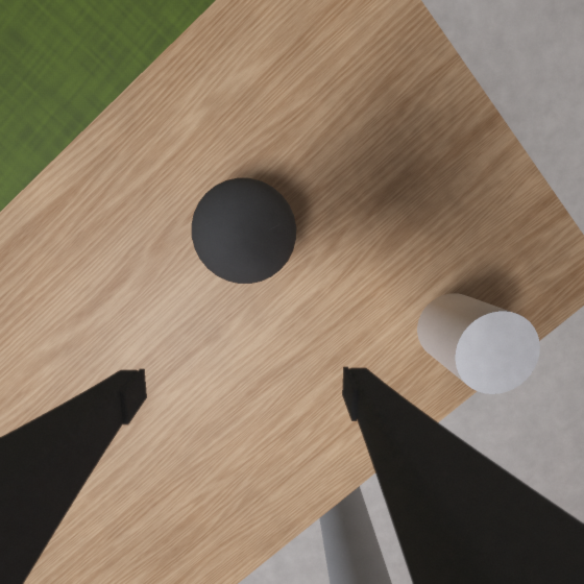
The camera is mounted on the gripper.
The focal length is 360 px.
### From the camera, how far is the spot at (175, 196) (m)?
0.26 m

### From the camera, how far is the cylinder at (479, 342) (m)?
0.23 m

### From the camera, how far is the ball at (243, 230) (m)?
0.20 m

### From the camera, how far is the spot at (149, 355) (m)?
0.28 m

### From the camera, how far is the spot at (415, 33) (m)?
0.25 m

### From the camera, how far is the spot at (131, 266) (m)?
0.27 m

